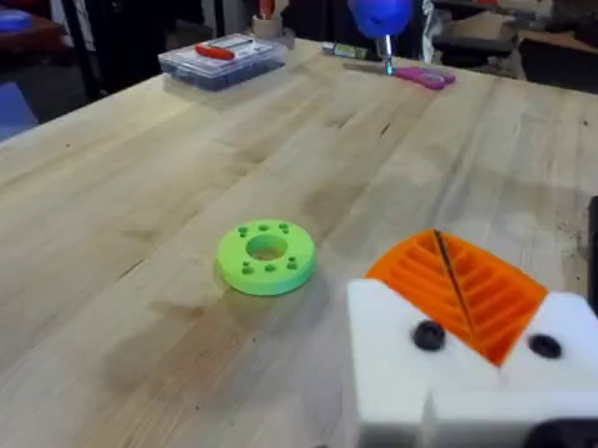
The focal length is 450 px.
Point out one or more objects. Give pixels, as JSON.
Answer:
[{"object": "clear plastic box", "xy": [221, 59]}]

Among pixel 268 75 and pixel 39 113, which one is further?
pixel 39 113

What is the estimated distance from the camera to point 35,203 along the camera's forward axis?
50.6cm

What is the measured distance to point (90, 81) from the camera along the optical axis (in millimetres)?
2785

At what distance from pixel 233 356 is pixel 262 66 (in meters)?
0.626

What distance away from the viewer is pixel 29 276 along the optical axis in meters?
0.416

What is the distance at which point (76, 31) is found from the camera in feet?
8.431

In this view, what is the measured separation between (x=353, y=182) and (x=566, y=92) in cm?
53.5

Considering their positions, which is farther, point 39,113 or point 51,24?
point 39,113

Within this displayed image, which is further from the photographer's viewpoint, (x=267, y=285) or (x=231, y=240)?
(x=231, y=240)

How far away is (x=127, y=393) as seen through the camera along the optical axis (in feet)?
1.057

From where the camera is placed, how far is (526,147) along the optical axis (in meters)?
0.634

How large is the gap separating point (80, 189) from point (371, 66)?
23.49 inches

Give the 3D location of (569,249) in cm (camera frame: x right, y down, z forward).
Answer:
(28.1, 2.6, 45.4)

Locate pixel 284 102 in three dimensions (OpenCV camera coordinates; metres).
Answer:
(-0.022, -0.196, 0.737)

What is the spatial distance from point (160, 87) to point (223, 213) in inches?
15.26

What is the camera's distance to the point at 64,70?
326.5 centimetres

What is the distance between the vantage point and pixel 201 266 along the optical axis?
1.401ft
